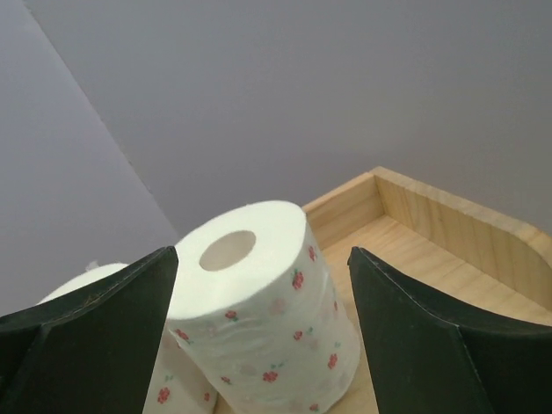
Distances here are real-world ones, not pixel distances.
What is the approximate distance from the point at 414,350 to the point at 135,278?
0.083m

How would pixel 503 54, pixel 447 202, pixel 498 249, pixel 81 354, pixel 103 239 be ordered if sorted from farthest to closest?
pixel 103 239
pixel 503 54
pixel 447 202
pixel 498 249
pixel 81 354

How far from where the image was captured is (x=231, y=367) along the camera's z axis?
0.194m

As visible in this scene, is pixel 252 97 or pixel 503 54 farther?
pixel 252 97

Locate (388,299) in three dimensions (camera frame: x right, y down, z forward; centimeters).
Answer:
(3.3, 2.7, 9.8)

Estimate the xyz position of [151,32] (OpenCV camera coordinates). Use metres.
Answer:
(-0.146, -0.206, 0.405)

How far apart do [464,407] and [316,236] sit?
29.6cm

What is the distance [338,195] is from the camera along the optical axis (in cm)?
35.6

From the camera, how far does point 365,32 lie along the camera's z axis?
12.96 inches

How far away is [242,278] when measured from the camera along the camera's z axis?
0.607ft

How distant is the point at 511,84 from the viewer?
0.305 meters

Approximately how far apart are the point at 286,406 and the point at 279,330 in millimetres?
65

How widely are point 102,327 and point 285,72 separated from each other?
34.3 centimetres

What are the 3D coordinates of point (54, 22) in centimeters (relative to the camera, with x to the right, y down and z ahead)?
(-28.1, -23.5, 43.7)

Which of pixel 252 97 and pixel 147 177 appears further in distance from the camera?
pixel 147 177

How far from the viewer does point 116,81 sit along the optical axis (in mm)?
454

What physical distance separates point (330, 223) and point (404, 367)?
276 mm

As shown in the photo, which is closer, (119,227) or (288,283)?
(288,283)

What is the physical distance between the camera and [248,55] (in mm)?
382

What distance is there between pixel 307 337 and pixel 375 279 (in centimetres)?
9.8

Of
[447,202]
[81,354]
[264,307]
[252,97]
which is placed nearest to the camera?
[81,354]

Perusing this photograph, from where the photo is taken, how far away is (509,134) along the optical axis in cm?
32.6

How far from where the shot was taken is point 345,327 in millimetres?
229
